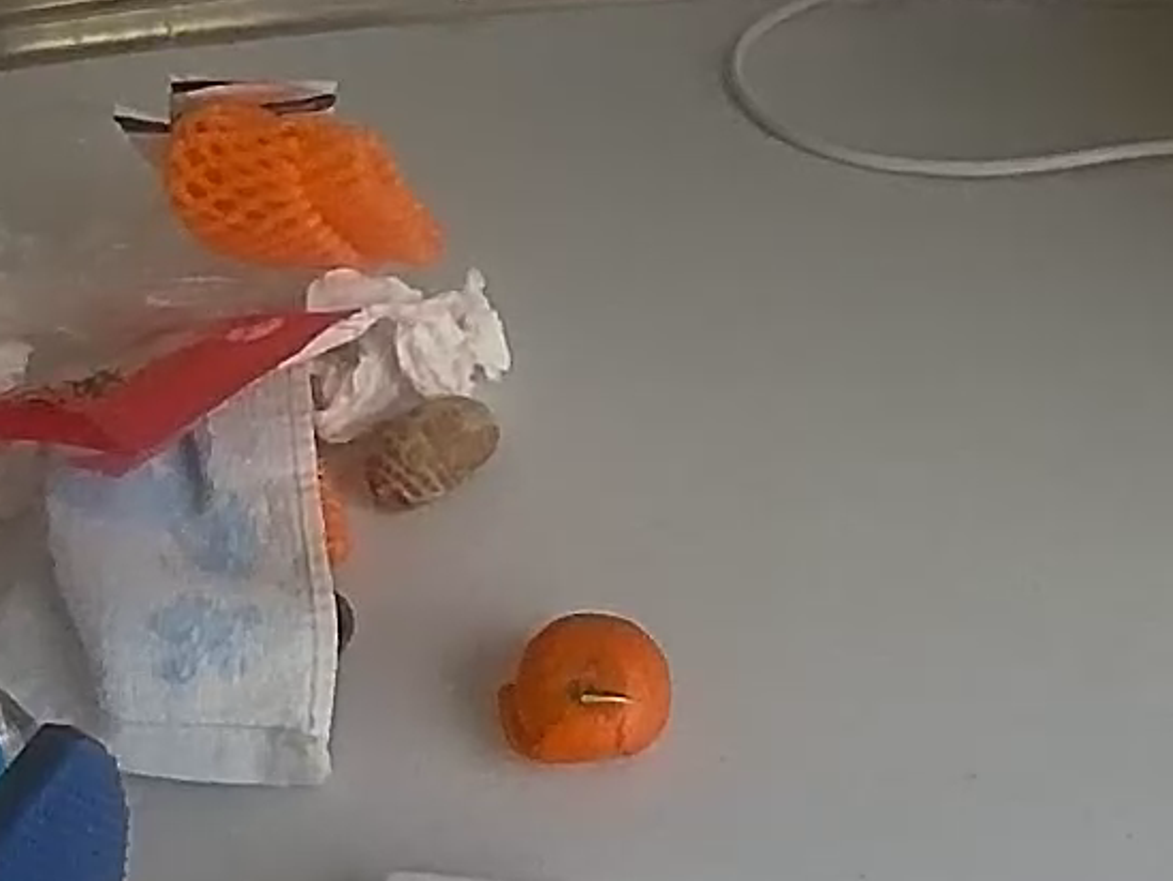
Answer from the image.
### Hey, how wide's the small orange fruit seen at 590,681?
Best guess: 42 millimeters.

### how far the cloth seen at 189,565 from the small orange fruit seen at 590,681
Roughly 111 millimeters in a straight line.

### Work out how far the cloth seen at 189,565 is from the camera's viewpoint.
Roughly 331 millimeters from the viewpoint.

### From this vantage point, how far off is the small orange fruit seen at 590,681?
Roughly 316 millimeters from the viewpoint.

